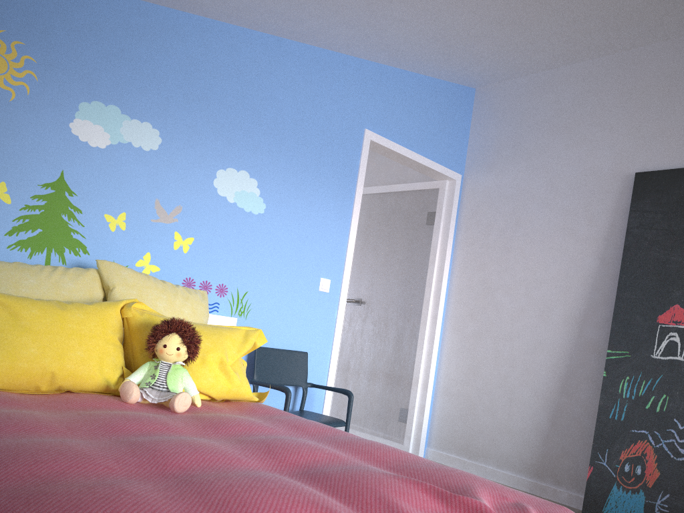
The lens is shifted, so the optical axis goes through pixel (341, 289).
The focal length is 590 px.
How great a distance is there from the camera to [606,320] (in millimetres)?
3531

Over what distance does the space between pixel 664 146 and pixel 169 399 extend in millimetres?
3097

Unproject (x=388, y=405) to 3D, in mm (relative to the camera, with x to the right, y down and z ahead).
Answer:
(355, 892, 4520)

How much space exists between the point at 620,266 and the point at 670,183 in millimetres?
535

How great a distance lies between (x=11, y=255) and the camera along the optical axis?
2477 mm

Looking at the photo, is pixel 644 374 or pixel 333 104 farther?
pixel 333 104

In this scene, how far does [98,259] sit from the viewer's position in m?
2.71

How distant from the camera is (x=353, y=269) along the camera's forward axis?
5000 millimetres

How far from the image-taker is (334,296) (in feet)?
12.1

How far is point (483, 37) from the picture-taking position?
3.40 metres

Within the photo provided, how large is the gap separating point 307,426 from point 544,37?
270 centimetres

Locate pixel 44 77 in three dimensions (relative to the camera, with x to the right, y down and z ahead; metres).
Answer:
(-1.27, -0.91, 2.53)

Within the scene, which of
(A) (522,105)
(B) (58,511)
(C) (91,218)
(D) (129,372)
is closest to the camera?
(B) (58,511)

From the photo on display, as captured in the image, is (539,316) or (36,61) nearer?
(36,61)

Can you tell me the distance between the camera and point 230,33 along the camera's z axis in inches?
123

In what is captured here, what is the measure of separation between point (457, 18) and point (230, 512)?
2.86 m

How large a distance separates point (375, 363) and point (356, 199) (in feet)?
4.86

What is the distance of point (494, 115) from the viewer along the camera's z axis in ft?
14.4

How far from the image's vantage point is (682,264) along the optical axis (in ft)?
10.5

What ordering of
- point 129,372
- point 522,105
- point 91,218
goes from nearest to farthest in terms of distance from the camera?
point 129,372 < point 91,218 < point 522,105

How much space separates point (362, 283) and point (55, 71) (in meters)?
2.88

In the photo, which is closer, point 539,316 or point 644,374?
point 644,374

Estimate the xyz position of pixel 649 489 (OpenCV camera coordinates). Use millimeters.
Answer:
(1574, 1028, 3026)
